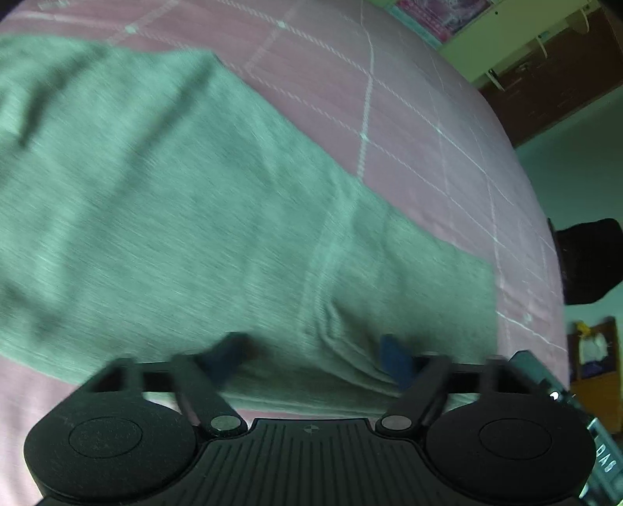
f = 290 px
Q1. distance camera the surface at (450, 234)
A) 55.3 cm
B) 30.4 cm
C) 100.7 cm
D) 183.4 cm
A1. B)

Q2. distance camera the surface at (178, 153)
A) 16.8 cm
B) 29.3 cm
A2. A)

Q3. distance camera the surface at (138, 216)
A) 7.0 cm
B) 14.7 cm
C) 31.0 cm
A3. B)

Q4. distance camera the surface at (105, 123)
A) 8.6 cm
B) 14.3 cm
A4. B)

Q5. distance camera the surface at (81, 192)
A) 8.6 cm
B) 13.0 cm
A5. B)

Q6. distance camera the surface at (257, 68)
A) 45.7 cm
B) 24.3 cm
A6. B)

